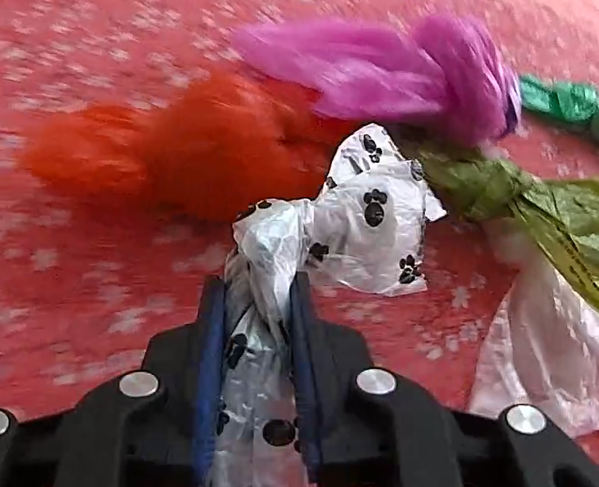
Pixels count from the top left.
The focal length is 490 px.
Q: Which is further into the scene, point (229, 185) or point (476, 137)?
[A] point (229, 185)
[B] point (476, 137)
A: [B] point (476, 137)
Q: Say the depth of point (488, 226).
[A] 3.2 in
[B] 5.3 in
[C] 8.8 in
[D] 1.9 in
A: [C] 8.8 in
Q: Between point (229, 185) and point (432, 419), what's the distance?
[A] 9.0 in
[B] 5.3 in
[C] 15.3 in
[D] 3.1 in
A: [B] 5.3 in
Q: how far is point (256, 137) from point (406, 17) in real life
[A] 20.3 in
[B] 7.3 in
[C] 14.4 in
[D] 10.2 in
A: [D] 10.2 in
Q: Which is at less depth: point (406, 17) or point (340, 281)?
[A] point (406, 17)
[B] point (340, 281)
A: [B] point (340, 281)
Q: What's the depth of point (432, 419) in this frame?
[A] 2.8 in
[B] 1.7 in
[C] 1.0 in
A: [A] 2.8 in
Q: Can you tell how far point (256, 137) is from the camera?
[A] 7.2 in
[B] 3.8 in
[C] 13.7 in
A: [A] 7.2 in
